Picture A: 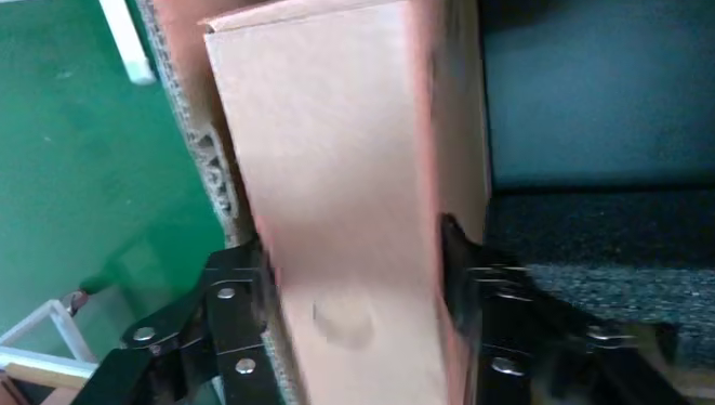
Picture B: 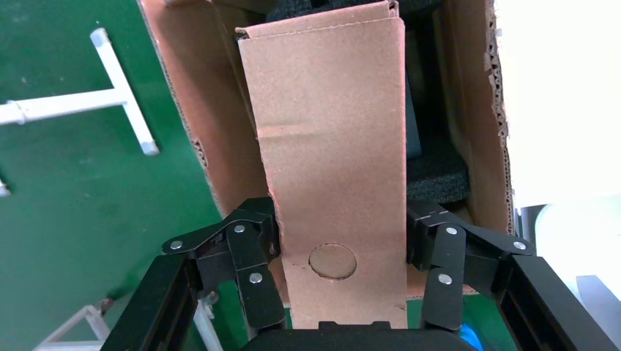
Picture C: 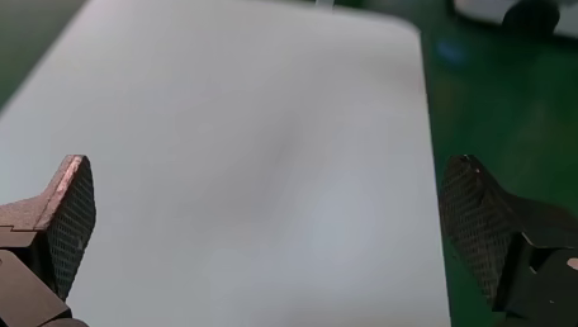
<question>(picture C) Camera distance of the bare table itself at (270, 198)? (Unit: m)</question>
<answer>0.644 meters</answer>
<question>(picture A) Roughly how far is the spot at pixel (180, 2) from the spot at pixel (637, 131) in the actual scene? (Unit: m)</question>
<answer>0.318 meters</answer>
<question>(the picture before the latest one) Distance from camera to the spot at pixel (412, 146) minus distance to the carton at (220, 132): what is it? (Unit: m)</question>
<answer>0.141 meters</answer>
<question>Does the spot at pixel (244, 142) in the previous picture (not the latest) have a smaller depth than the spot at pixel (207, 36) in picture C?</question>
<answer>Yes</answer>
